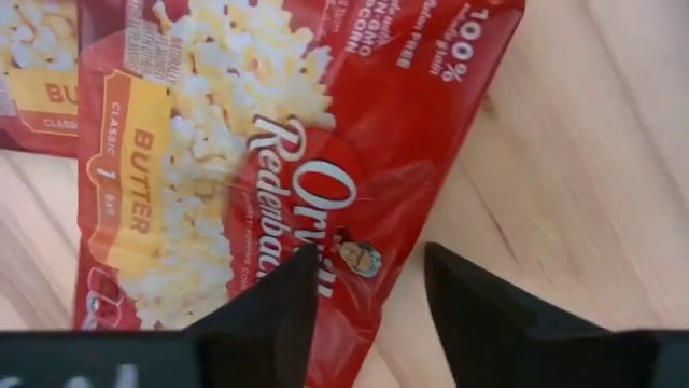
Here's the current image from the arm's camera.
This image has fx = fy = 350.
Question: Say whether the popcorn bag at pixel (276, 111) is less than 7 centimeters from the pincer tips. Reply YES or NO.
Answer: YES

